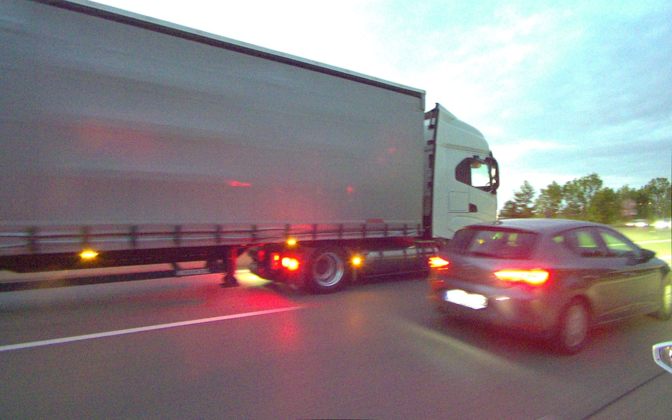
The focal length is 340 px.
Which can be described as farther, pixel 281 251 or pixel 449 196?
pixel 449 196

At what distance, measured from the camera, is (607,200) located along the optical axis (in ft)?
225

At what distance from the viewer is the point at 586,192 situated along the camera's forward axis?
208 ft

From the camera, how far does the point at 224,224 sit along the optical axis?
5.25 meters

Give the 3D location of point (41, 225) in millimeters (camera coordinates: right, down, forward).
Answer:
(-3581, 147, 4146)

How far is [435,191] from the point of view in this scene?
7.71 m

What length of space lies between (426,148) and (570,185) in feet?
222

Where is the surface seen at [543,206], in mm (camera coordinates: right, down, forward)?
(35508, -1019, 59847)

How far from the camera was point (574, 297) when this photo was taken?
362 cm

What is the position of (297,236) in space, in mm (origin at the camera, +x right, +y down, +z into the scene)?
(-701, 391, 5873)

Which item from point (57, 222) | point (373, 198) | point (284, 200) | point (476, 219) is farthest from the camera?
point (373, 198)

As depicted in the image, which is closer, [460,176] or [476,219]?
[476,219]

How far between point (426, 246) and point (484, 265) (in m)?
0.69

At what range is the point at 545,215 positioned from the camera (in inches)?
2329

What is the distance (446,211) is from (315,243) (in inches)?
137

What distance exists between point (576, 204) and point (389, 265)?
73.3 meters

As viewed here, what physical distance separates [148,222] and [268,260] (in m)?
1.89

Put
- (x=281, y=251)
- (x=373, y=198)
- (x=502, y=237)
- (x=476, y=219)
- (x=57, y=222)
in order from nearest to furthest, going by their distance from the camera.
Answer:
(x=502, y=237), (x=476, y=219), (x=57, y=222), (x=281, y=251), (x=373, y=198)

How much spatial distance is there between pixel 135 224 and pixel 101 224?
0.38m

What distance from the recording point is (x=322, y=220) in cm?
613

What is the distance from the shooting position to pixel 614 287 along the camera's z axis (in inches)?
163

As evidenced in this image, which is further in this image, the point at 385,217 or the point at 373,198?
the point at 373,198

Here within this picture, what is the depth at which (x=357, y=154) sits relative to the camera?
6.52 meters
